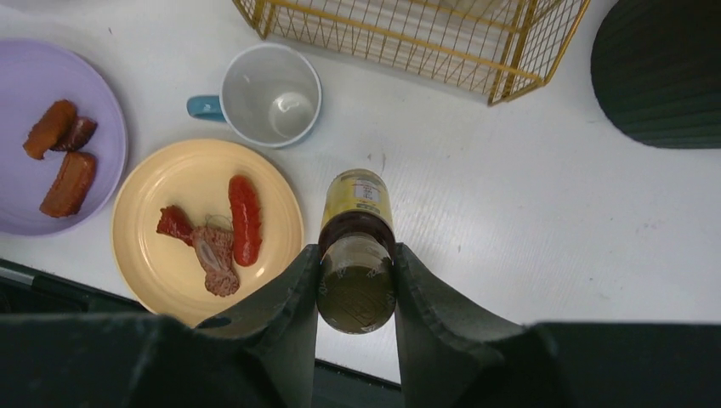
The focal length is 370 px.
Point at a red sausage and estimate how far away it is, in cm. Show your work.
Location: (241, 191)
Edges: (242, 176), (249, 265)
Size in pixels = sqrt((249 - 242)**2 + (265 - 176)**2) = 89 px
Real size ~ 9.2 cm
Depth = focal length * real size / size in pixels = 370 * 9.2 / 89 = 38.2 cm
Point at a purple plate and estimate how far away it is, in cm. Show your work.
Location: (46, 76)
Edges: (63, 48), (63, 230)
Size in pixels = 230 - 48 = 182 px
Real size ~ 18.5 cm
Depth = focal length * real size / size in pixels = 370 * 18.5 / 182 = 37.6 cm
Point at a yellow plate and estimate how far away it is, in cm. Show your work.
Location: (181, 178)
Edges: (123, 276), (278, 172)
Size in pixels = sqrt((278 - 123)**2 + (276 - 172)**2) = 187 px
Real size ~ 19.5 cm
Depth = focal length * real size / size in pixels = 370 * 19.5 / 187 = 38.6 cm
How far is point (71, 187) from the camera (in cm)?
37.6
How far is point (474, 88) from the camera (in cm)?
39.4
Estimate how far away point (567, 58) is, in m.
0.394
